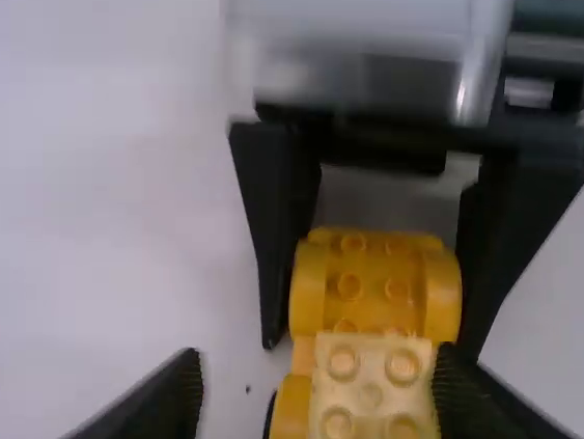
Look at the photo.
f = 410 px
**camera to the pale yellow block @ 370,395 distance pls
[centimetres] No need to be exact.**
10 centimetres

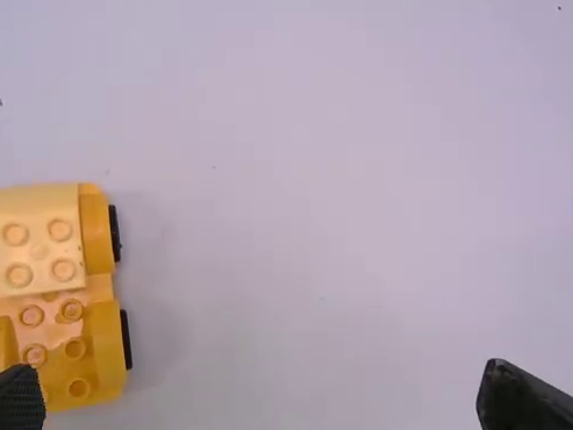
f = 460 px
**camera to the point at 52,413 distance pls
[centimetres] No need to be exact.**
19 centimetres

